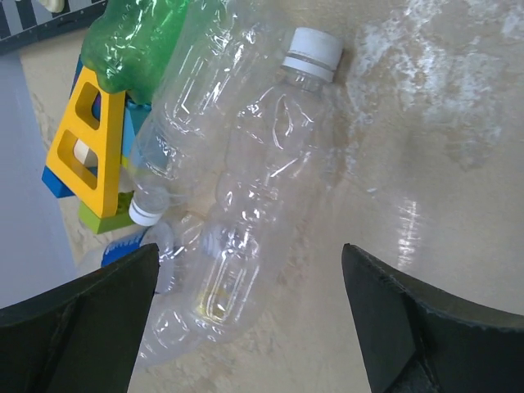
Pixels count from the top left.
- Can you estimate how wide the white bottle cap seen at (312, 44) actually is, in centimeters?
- 3 centimeters, roughly.
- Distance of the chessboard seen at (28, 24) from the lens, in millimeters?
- About 342 millimeters.
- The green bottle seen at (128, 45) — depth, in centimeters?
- Maybe 21 centimeters.
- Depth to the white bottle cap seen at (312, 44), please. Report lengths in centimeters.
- The white bottle cap seen at (312, 44) sits about 17 centimeters away.
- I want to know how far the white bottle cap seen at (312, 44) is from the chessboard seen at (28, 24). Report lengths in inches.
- The distance is about 14 inches.
